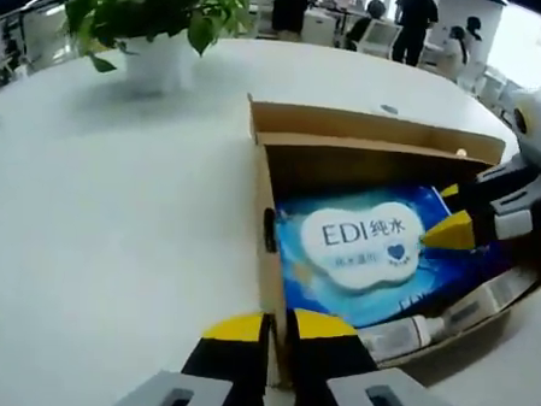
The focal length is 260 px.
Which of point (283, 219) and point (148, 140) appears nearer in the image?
point (283, 219)

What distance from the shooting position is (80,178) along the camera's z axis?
26.5 cm

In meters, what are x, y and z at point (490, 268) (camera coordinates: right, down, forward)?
(0.215, 0.066, 0.174)

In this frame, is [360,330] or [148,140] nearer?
[360,330]

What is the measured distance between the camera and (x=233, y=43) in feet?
2.520

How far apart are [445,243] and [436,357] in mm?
102

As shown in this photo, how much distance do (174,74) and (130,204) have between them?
0.988 ft

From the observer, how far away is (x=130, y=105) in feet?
1.327

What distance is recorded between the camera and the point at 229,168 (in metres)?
0.298

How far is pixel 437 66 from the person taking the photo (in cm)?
233.6

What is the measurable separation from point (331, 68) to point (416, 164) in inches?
22.14

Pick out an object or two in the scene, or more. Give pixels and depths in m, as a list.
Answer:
- round white table (66,225): 0.215 m
- white tube (416,328): 0.149 m
- potted green plant (157,9): 0.279 m
- open brown shoe box (368,124): 0.335 m
- blue wipes pack (368,243): 0.191 m

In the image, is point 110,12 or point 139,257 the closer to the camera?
point 139,257

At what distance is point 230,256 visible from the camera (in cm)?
21.7

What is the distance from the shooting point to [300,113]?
1.051 ft

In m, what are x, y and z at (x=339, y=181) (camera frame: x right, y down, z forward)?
(0.059, -0.019, 0.213)

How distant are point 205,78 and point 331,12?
3.227 meters

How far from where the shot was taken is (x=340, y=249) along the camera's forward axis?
188 mm
